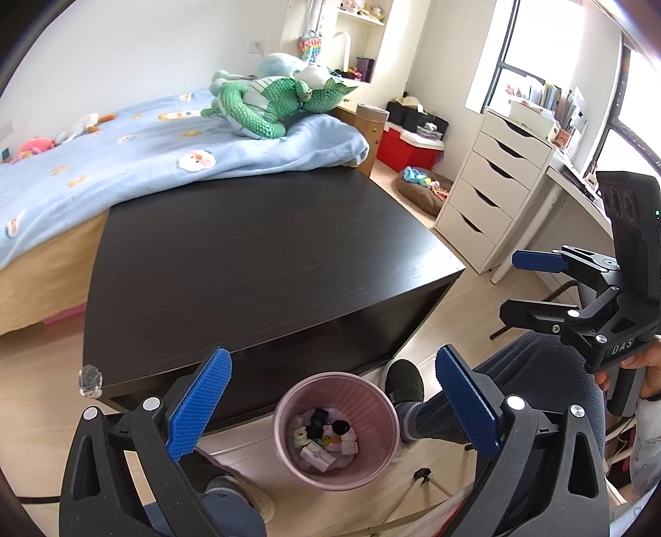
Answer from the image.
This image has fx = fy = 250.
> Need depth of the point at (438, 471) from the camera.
About 47.7 cm
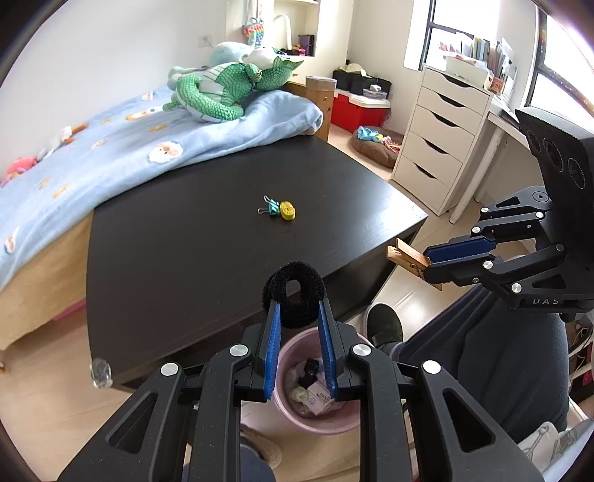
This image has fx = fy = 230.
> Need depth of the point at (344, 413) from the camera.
About 41.1 cm
